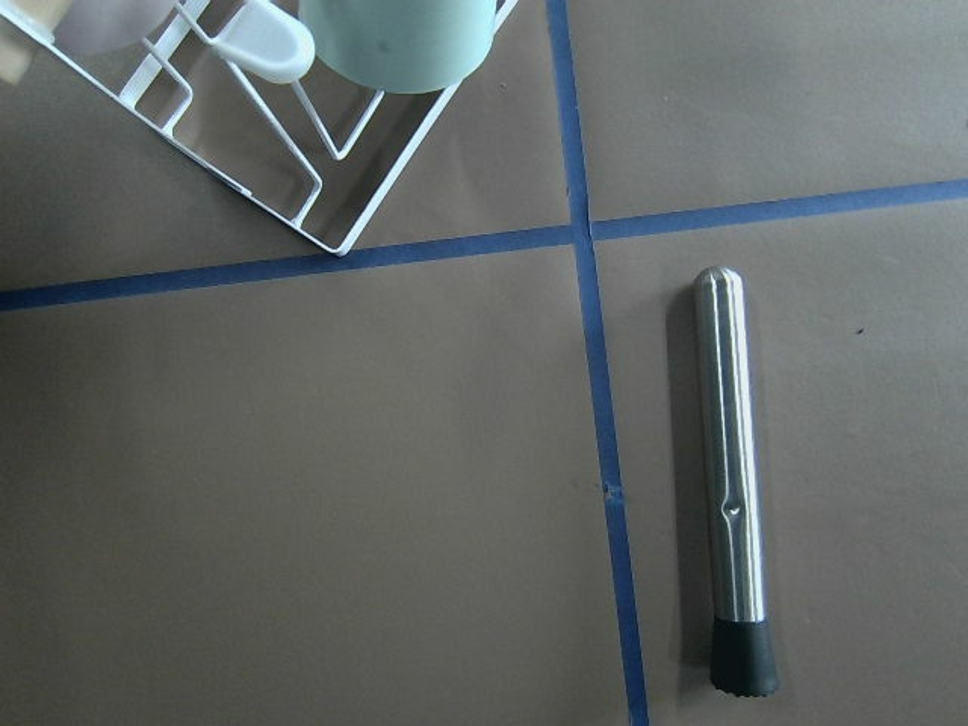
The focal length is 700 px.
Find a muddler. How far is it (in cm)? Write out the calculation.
Position in the image: (734, 469)
Opposite edges: (726, 268), (745, 697)
Size in pixels = √((745 - 726)² + (697 - 268)²) = 429 px
Physical size ≈ 21.3 cm
Depth = focal length × physical size / size in pixels = 700 × 21.3 / 429 = 34.8 cm
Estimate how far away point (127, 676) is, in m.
0.355
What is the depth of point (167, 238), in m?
0.351
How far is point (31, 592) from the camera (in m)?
0.353
